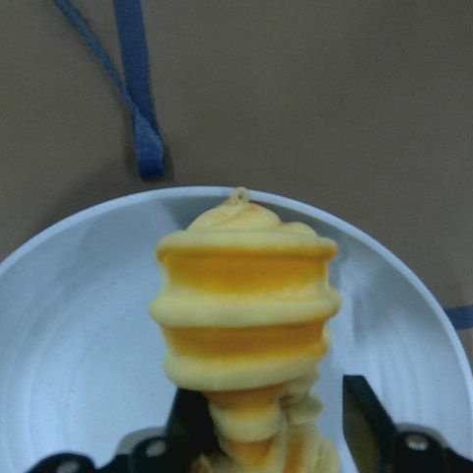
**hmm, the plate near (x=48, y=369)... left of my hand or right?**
left

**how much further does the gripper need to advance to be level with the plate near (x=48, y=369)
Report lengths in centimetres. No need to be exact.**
2cm

